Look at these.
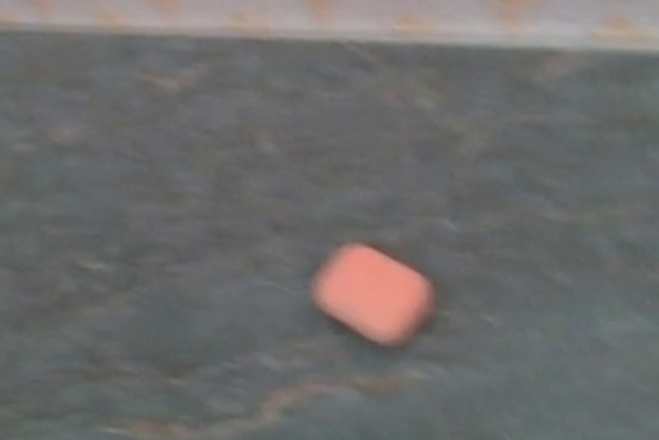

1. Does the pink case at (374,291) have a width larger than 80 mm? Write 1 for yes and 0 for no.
0
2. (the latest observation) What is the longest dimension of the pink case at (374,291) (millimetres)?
64 mm
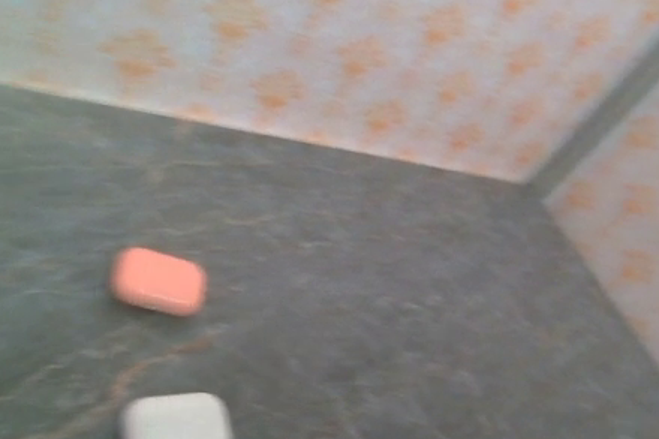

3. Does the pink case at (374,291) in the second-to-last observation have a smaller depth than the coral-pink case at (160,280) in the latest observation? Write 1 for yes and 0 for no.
0
